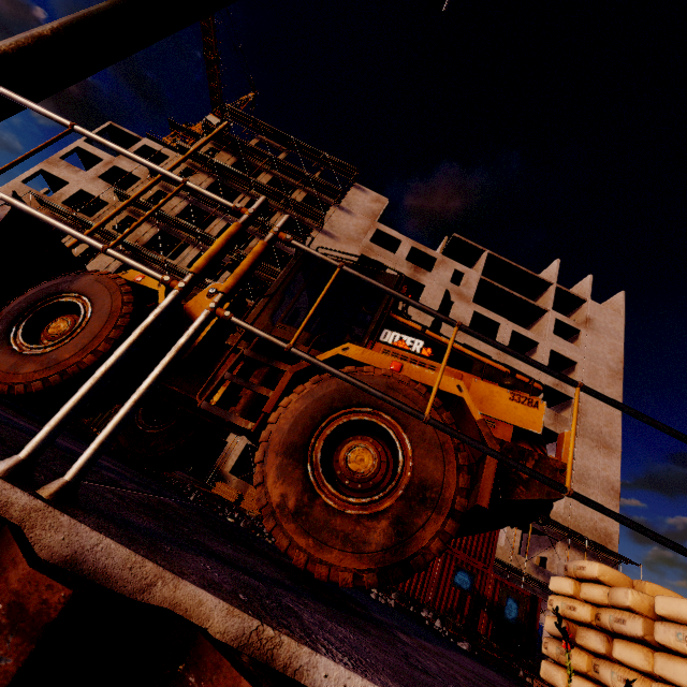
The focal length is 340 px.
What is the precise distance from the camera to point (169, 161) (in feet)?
109

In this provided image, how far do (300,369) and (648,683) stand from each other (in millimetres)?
3915

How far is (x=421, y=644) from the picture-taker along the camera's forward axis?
2391mm

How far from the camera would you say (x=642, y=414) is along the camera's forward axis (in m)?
1.57

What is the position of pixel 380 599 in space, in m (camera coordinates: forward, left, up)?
(5.42, -0.58, -4.04)

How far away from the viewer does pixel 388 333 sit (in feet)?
16.8

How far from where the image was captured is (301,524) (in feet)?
9.01

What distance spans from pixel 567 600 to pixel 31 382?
624 centimetres

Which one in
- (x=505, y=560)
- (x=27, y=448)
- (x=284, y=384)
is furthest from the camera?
(x=505, y=560)

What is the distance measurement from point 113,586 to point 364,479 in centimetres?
235

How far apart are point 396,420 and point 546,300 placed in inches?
1558

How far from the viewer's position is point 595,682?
10.6 feet

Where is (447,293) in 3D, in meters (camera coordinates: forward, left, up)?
(5.87, -1.77, 0.85)

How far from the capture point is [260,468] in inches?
121

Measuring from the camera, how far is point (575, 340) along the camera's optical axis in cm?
3509

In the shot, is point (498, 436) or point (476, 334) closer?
point (476, 334)

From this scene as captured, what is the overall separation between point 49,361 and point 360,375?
3.47 metres

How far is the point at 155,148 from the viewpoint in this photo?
33.8 meters

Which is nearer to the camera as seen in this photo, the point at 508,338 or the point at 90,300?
the point at 90,300

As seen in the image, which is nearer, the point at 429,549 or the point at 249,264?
the point at 249,264

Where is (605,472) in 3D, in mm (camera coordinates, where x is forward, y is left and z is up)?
(27734, -21191, -10444)

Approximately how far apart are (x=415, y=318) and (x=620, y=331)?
2250cm

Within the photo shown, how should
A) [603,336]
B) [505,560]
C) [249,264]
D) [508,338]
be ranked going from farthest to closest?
[603,336] > [508,338] > [505,560] > [249,264]
